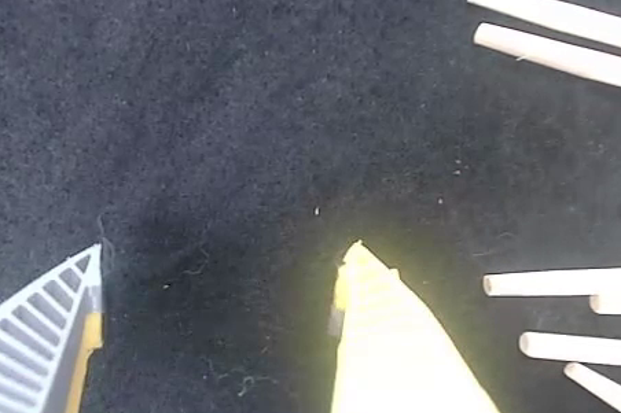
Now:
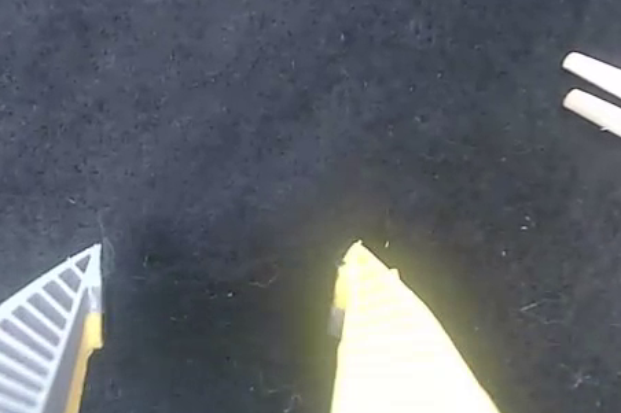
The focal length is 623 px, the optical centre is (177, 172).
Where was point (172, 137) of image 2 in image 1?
[81, 139]
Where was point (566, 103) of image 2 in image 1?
[478, 40]
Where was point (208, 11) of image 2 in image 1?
[93, 8]
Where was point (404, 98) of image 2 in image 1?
[308, 61]
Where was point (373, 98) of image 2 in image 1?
[276, 66]
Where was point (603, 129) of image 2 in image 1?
[522, 58]
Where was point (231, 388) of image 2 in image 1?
[185, 380]
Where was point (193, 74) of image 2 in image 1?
[90, 73]
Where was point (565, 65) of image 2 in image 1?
out of view
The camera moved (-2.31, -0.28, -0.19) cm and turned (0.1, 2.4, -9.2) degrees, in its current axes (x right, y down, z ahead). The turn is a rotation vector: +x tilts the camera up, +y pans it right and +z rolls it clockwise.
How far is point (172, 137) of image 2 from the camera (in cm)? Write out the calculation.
In image 1: (81, 139)
Lens distortion: small
With the camera's turn undone = (81, 139) rotated by (-0.1, -2.4, 9.2) degrees = (61, 123)
Parallax in x = 61 − 172 = -111 px
Pixels from centre = 61 − 177 = -116 px
Depth = (focal length × move right − pixels from centre × move ahead) / parallax = (623 × (-2.31) − (-116) × (-0.19)) / (-111) = (-1439.13 − 22.04) / (-111) = -1461.17 / (-111) = 13.2 cm
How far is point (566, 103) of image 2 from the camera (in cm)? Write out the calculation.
In image 1: (478, 40)
Lens distortion: small
With the camera's turn undone = (478, 40) rotated by (-0.1, -2.4, 9.2) degrees = (463, 90)
Parallax in x = 463 − 566 = -103 px
Pixels from centre = 463 − 177 = 286 px
Depth = (focal length × move right − pixels from centre × move ahead) / parallax = (623 × (-2.31) − 286 × (-0.19)) / (-103) = (-1439.13 − (-54.34)) / (-103) = -1384.79 / (-103) = 13.4 cm
